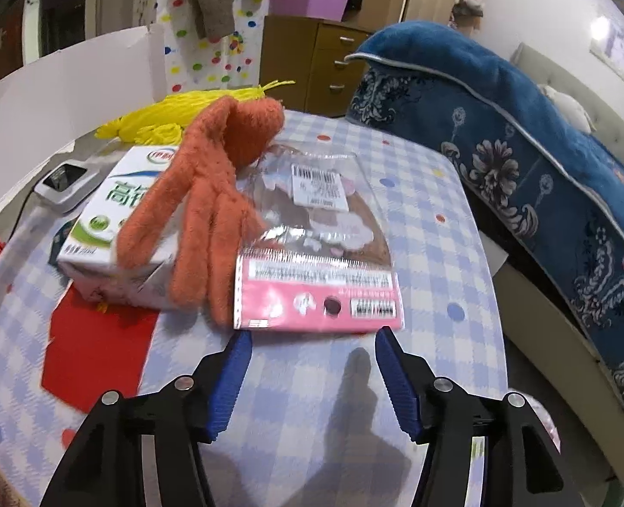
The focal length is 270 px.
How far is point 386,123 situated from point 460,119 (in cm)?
15.4

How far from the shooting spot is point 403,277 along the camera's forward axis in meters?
0.165

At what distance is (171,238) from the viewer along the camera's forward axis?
10.8 centimetres

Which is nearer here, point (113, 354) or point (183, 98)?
point (113, 354)

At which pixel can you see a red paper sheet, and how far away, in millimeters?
[95,348], 99 millimeters

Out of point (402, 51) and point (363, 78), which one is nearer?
point (402, 51)

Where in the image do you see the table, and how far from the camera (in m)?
(418, 189), 0.242 m

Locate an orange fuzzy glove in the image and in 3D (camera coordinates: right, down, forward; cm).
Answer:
(211, 214), at (-4.8, -1.9, 12.0)

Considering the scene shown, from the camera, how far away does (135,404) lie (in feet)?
0.197

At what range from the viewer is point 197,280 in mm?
107

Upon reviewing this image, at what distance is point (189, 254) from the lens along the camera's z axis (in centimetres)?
10.5

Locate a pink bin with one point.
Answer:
(548,423)

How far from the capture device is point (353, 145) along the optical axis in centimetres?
28.1

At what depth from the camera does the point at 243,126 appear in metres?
0.163

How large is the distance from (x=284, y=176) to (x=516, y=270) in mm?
478

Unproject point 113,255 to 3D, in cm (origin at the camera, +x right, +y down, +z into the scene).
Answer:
(-9.0, 0.0, 9.6)

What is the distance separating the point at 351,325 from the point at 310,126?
10.12 inches

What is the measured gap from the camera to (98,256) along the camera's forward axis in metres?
0.093

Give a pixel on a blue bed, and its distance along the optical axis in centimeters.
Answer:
(525, 154), 28.7 centimeters

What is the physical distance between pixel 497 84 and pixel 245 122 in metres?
0.379

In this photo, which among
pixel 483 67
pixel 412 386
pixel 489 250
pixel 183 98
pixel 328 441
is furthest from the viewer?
pixel 489 250

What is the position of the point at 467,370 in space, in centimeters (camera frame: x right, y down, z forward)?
(9.2, 6.8, 12.7)
